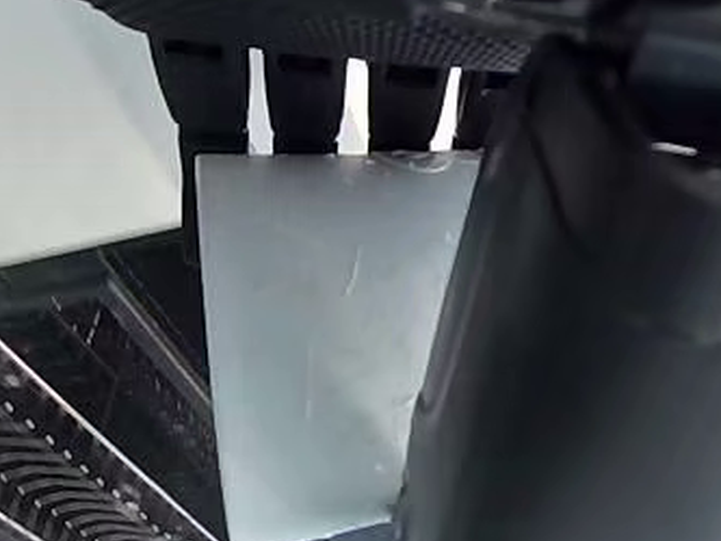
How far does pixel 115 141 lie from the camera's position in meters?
0.28

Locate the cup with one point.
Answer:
[317, 325]

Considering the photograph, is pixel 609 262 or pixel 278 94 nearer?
pixel 609 262

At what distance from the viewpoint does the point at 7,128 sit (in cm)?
27.0

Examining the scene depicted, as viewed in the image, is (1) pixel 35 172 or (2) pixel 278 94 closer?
(2) pixel 278 94

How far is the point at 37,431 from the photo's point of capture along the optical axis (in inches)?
18.34

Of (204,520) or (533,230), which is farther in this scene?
(204,520)

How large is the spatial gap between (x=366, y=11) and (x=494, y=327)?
0.03 m

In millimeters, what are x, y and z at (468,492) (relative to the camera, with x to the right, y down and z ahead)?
(11, 22, 68)

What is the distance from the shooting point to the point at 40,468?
0.50 m

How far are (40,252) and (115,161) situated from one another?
0.07 metres

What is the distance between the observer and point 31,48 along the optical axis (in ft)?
0.79

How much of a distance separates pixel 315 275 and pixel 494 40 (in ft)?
0.18

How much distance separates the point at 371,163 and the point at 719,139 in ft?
0.22

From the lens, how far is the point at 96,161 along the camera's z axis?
285 millimetres

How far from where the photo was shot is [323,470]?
0.399 feet

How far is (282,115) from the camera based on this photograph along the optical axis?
0.12 m

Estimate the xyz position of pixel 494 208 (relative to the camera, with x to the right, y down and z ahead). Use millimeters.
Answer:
(13, -6, 62)
